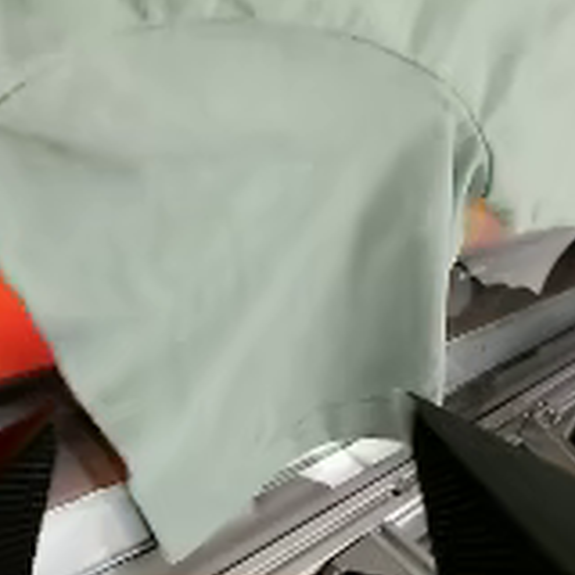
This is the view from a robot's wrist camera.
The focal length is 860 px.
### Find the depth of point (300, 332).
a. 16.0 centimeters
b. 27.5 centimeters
b

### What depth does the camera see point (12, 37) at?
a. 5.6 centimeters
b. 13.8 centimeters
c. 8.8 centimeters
b

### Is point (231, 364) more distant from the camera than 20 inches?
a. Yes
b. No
b

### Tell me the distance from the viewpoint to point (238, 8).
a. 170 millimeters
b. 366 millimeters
a

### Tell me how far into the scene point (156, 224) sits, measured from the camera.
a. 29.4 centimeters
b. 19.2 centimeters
b

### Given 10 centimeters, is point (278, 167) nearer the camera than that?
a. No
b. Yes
a

